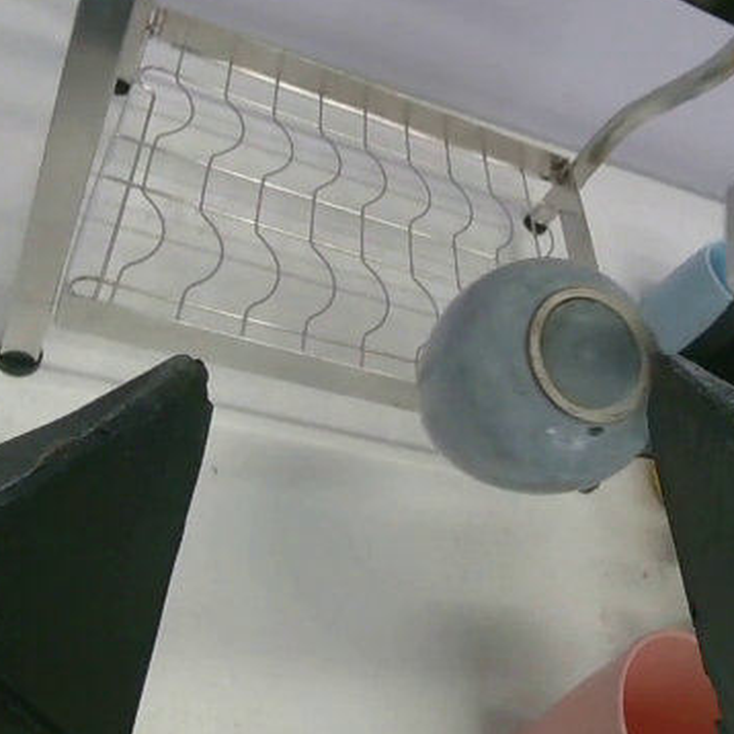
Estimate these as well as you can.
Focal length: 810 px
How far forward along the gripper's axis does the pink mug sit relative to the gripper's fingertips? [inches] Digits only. 0.4
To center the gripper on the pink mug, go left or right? right
